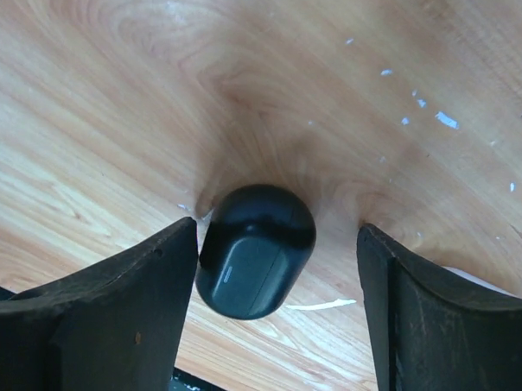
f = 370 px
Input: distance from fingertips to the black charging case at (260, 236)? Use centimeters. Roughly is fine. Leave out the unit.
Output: 2
